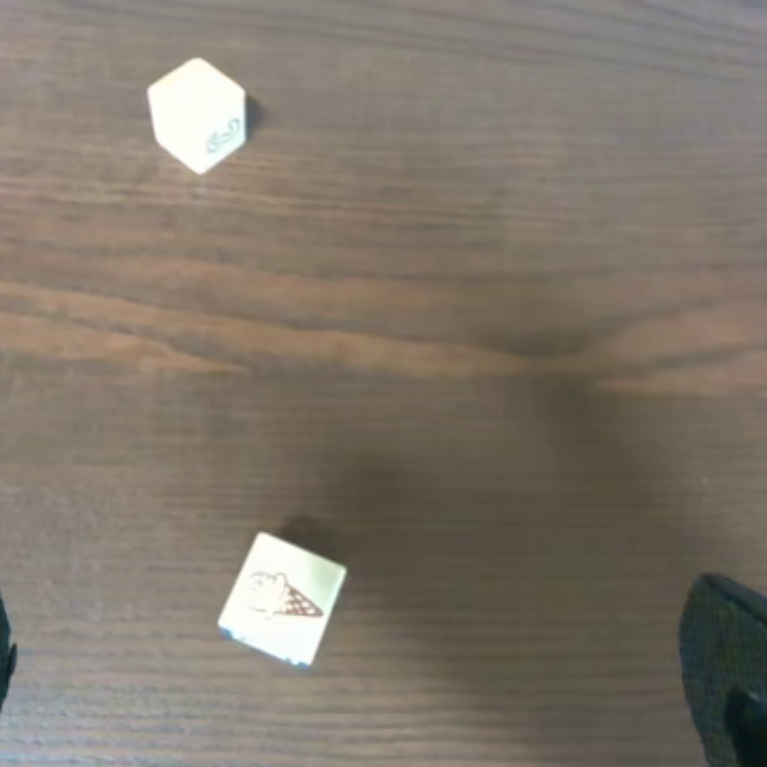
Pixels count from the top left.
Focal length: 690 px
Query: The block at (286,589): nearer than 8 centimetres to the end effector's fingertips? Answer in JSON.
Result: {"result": false}
